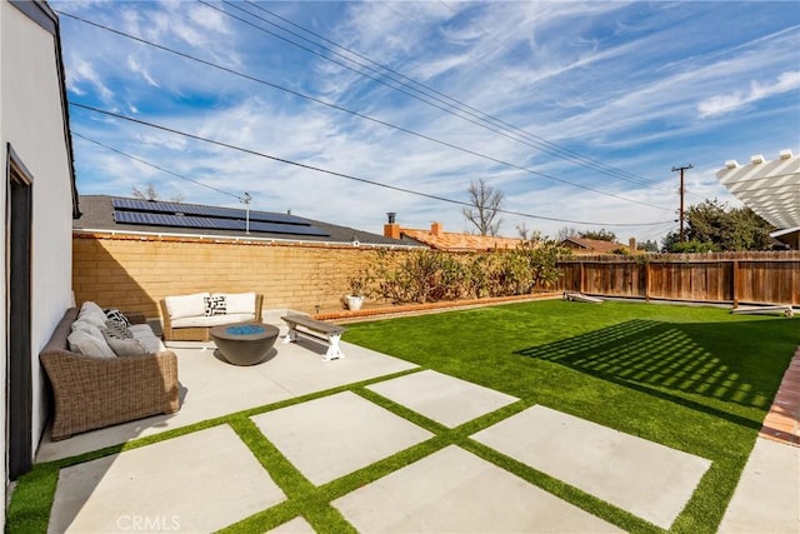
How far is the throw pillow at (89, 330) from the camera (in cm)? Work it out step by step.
Endpoints: (71, 327), (102, 332)
Physical size ≈ 34.7 cm
Size in pixels = √((102 - 71)² + (332 - 327)²) = 31 px
Focal length ≈ 360 px
Depth = focal length · physical size / size in pixels = 360 · 34.7 / 31 = 403.0 cm
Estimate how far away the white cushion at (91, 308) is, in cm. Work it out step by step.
Endpoints: (79, 311), (102, 309)
Physical size ≈ 35.4 cm
Size in pixels = √((102 - 79)² + (311 - 309)²) = 23 px
Depth = focal length · physical size / size in pixels = 360 · 35.4 / 23 = 554.1 cm
